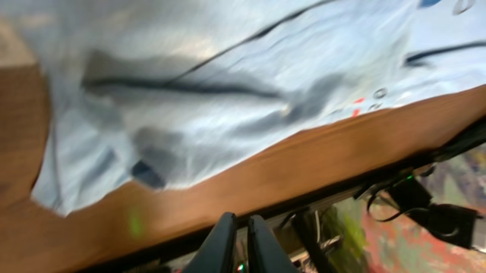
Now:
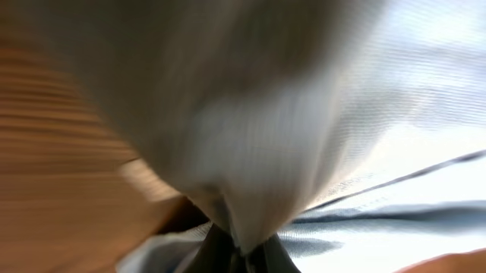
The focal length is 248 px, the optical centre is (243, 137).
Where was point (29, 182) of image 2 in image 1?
out of view
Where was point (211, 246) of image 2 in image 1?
on the gripper
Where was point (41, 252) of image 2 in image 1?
out of view
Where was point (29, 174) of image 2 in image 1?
out of view
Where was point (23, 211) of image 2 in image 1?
out of view
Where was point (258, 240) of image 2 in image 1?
on the gripper
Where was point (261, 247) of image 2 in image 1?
on the gripper
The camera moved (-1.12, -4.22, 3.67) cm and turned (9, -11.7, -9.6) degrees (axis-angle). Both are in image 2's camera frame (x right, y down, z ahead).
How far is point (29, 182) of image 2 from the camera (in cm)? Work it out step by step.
In image 1: out of view, so can't triangulate
Estimated depth ≈ 8.7 cm
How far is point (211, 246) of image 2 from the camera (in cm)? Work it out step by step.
In image 1: it moves with the camera, so can't triangulate
Estimated depth ≈ 6.5 cm
